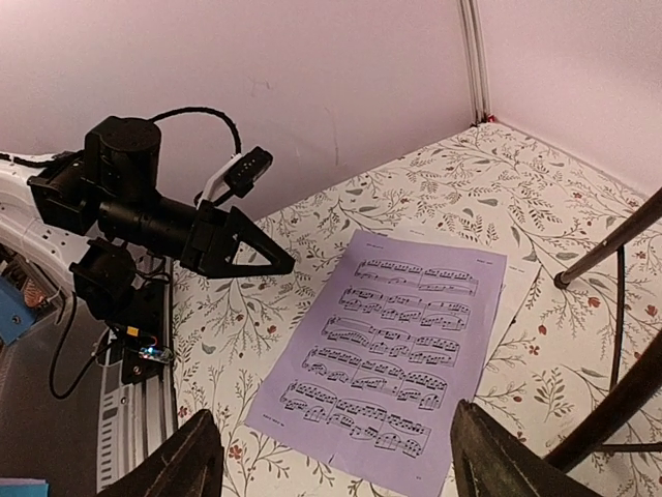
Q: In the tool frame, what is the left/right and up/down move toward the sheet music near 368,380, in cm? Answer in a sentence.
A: The gripper should go 3.6 cm to the right and 17.5 cm down.
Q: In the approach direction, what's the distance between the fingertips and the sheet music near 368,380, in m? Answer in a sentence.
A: Measured along the approach axis, the fingertips are short of the sheet music near 368,380 by 0.183 m.
